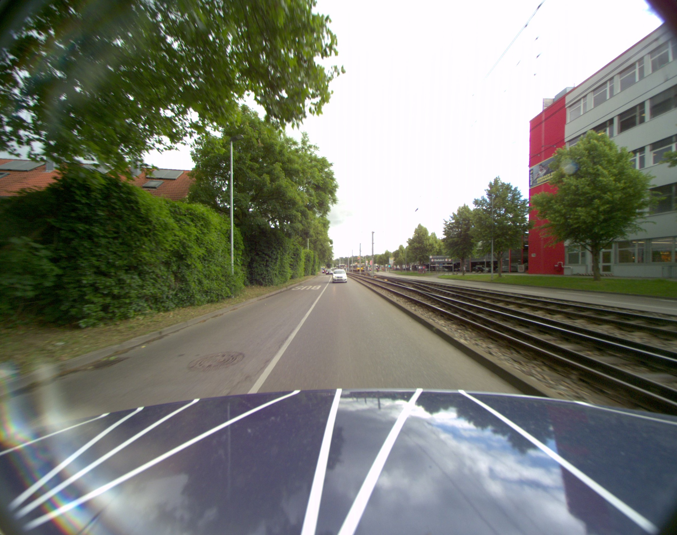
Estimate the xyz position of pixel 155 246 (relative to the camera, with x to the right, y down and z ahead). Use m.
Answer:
(-5.62, -0.72, 7.22)

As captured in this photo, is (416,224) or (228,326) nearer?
(228,326)

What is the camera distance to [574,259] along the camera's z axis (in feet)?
93.7

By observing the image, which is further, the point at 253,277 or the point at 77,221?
the point at 253,277

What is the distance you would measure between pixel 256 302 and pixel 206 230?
15.1 feet

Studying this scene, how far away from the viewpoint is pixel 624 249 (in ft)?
77.8

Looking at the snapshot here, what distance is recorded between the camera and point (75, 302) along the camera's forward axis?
583 cm

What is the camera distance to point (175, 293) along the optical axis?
8.06m

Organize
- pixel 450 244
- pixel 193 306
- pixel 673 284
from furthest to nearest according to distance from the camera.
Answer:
pixel 450 244 > pixel 673 284 > pixel 193 306

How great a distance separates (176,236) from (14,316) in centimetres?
393

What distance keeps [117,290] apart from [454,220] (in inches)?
1672

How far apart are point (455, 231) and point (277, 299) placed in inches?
1392

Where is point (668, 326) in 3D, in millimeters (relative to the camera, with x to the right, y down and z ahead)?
(8210, 1405, 5937)

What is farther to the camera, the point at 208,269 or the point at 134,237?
the point at 208,269

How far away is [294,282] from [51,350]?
2065 centimetres

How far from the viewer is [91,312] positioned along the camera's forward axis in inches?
230

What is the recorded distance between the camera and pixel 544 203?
20.6 m

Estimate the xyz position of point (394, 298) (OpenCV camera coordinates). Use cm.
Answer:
(271, 138, 1173)

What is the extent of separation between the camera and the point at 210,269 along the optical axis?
9.73m

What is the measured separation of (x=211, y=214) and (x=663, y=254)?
3612 centimetres

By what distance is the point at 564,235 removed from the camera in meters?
20.9

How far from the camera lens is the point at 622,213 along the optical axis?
17945mm

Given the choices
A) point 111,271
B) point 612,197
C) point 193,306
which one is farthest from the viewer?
point 612,197
